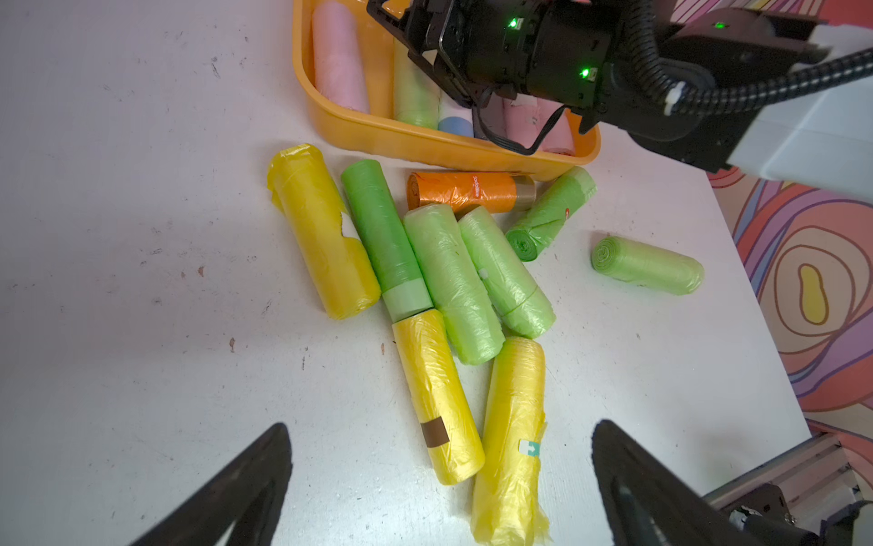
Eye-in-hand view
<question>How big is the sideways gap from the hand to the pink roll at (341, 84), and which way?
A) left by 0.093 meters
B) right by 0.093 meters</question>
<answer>A</answer>
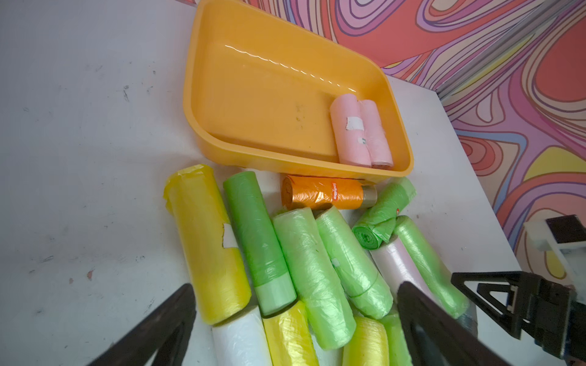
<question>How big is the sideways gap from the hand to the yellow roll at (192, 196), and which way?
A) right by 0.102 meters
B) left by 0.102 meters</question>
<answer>B</answer>
